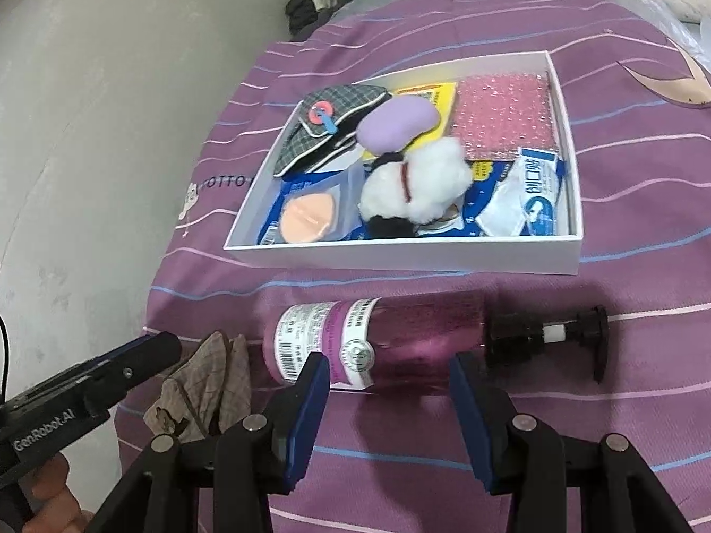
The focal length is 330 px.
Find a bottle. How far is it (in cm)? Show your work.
Position in the image: (382, 342)
Edge pixels: (433, 293), (436, 383)
Size in the image = sqrt((436 - 433)^2 + (383 - 293)^2) = 90 px
True size: about 4.5 cm
Depth = focal length * true size / size in the image = 330 * 4.5 / 90 = 16.5 cm
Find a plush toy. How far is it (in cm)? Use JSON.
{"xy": [408, 188], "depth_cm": 19.2}
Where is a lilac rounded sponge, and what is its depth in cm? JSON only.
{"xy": [402, 117], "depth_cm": 22.7}
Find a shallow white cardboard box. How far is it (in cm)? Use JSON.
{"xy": [527, 253], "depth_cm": 15.3}
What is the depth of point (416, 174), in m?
0.188
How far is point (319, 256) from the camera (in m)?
0.214
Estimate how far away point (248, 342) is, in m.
0.225
